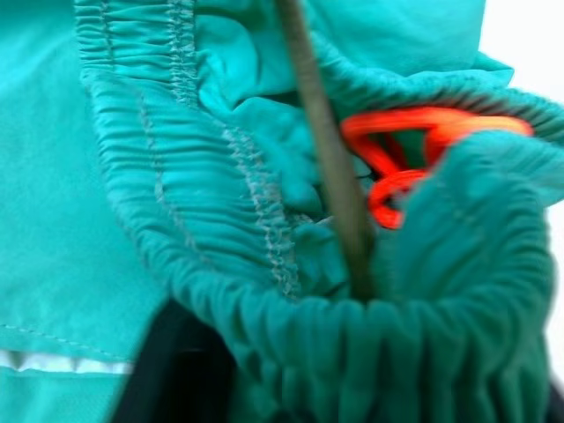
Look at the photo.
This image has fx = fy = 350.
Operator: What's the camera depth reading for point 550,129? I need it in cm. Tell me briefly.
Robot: The camera is separated from point 550,129 by 8 cm.
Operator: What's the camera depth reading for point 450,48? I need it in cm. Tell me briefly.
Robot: The camera is separated from point 450,48 by 9 cm.
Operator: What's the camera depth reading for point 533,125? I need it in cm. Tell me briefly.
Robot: The camera is separated from point 533,125 by 8 cm.
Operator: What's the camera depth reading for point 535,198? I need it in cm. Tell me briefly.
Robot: The camera is separated from point 535,198 by 6 cm.
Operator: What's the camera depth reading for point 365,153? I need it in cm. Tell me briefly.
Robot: The camera is separated from point 365,153 by 9 cm.
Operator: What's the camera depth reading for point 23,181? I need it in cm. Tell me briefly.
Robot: The camera is separated from point 23,181 by 10 cm.
